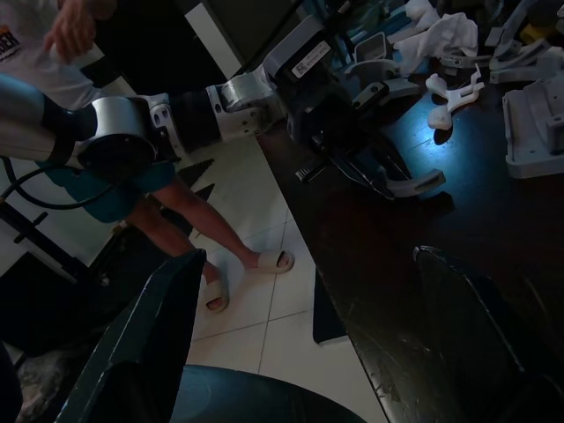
the spot at <456, 63> observed depth = 38.3 centimeters
3D dist the spot at <137, 154> to the spot at <166, 241> = 128.7 centimeters
range offset the spot at <166, 241> behind the spot at <137, 154> = 121.7 centimeters
the spot at <450, 178> depth value = 26.9 centimeters
closer to camera (the spot at <516, 66> vs the spot at <371, 256>) = the spot at <371, 256>
